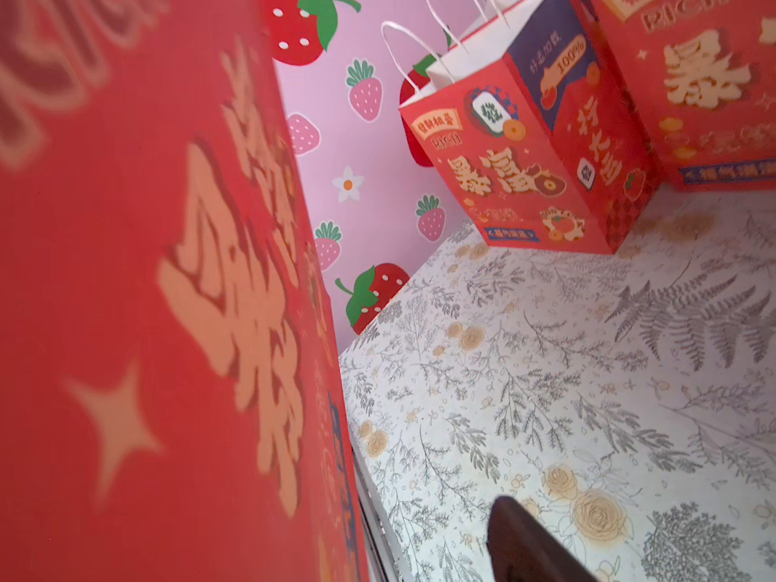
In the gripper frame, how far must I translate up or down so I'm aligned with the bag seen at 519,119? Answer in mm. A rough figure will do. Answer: up 76
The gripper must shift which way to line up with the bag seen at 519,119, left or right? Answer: right
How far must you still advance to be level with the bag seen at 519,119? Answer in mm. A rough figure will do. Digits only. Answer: 379
